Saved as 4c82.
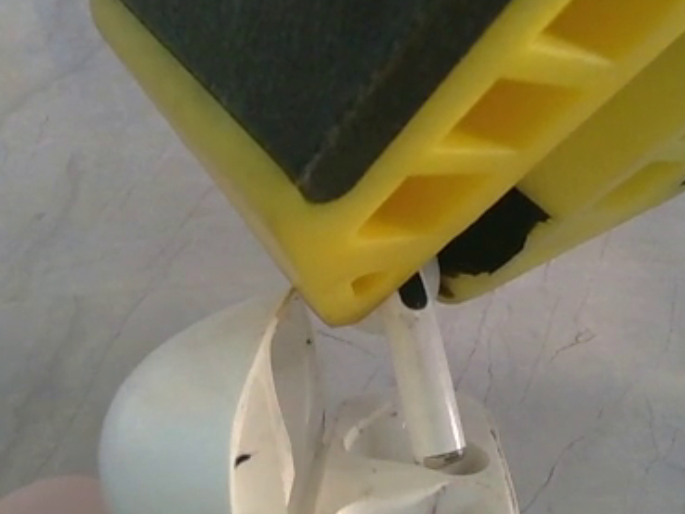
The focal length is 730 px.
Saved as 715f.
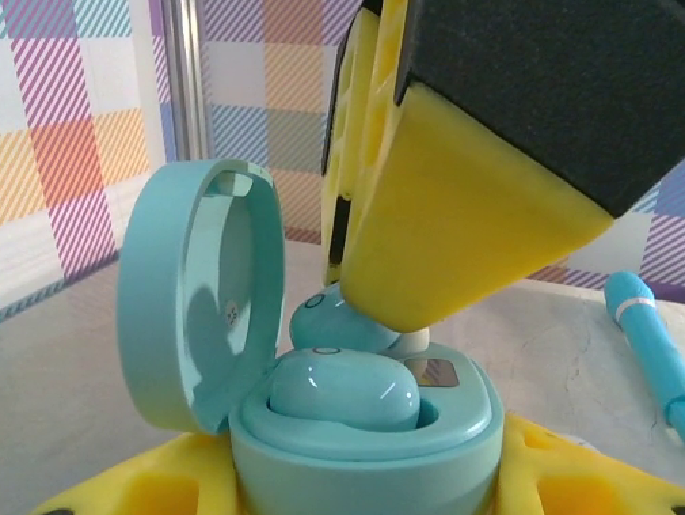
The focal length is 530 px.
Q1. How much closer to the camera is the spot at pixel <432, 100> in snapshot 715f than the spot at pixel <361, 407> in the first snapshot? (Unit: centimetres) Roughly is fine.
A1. 2

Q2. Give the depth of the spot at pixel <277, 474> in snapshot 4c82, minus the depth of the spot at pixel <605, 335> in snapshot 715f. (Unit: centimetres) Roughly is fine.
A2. -45

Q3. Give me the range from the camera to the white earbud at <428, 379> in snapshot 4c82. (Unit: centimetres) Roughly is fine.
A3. 8

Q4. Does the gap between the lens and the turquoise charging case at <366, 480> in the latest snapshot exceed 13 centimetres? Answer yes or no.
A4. No

